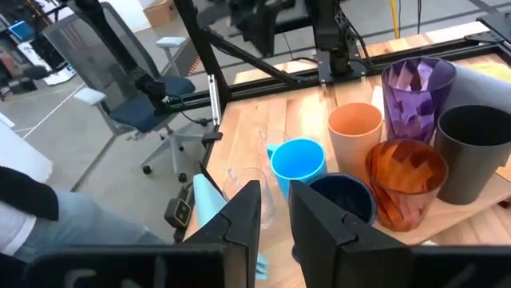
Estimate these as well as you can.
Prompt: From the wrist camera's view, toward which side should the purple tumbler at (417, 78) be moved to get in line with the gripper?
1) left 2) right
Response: 1) left

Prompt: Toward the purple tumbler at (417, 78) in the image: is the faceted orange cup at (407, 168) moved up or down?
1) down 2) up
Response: 2) up

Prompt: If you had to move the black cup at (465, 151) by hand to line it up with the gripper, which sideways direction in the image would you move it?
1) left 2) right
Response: 1) left

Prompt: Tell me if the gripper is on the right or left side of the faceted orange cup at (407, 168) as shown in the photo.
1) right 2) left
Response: 2) left

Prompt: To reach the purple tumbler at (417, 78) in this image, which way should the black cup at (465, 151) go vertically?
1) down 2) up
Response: 2) up

